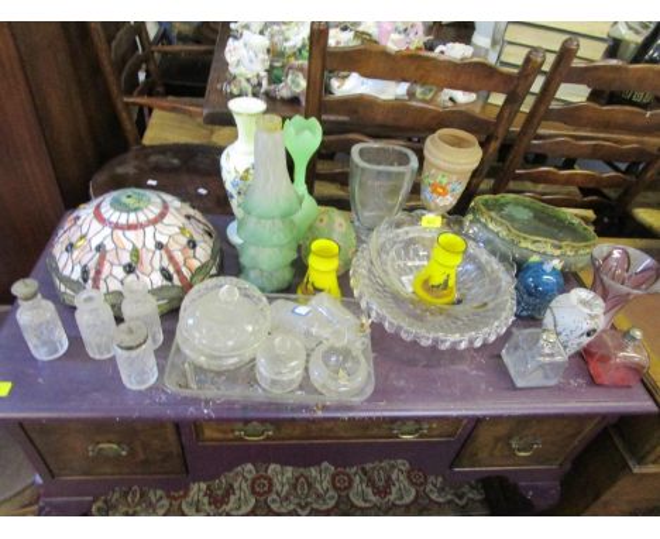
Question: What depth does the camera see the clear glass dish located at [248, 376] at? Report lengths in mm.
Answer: 1068 mm.

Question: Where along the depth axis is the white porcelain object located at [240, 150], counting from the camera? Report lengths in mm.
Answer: 1169 mm.

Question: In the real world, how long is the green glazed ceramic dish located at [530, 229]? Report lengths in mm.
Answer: 247 mm.

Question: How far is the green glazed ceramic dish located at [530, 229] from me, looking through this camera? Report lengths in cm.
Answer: 128.2 cm.

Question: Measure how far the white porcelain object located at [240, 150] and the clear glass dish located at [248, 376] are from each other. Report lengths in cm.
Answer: 39.5 cm.

